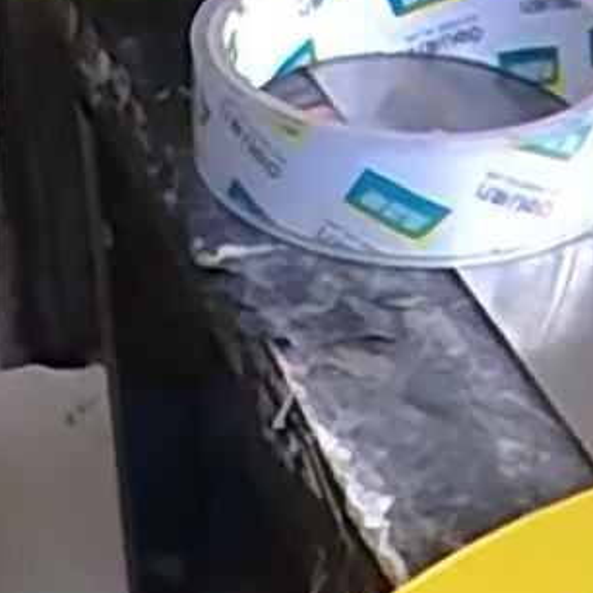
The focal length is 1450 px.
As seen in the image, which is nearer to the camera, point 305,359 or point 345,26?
point 305,359

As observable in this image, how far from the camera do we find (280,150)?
10.36 inches

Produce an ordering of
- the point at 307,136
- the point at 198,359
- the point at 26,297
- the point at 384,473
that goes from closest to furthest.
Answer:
the point at 384,473, the point at 307,136, the point at 198,359, the point at 26,297

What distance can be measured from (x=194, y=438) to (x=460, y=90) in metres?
0.234

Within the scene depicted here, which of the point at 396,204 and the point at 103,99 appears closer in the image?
the point at 396,204

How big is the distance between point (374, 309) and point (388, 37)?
95 mm

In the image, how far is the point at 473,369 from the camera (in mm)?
248

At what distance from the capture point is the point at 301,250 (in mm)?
269

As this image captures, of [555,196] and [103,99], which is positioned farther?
[103,99]

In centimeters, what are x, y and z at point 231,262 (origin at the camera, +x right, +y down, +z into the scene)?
(-1.2, -0.6, 26.7)

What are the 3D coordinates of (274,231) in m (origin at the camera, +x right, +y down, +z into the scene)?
(-0.004, -0.012, 0.273)

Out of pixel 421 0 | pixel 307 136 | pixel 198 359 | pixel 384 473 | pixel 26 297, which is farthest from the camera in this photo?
pixel 26 297

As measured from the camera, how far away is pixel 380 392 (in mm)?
242

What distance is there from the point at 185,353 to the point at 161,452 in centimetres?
5.9

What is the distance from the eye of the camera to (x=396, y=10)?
0.329 m

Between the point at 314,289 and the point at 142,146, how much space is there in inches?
2.73

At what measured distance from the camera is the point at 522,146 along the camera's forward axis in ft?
0.850

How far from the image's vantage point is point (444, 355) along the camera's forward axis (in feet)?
0.827

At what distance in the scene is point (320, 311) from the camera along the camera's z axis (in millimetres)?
258

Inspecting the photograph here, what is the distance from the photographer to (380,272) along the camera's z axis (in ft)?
0.873

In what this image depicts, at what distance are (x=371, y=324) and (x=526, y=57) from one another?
0.312ft

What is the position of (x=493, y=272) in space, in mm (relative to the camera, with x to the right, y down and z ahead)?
(37, -5, 270)
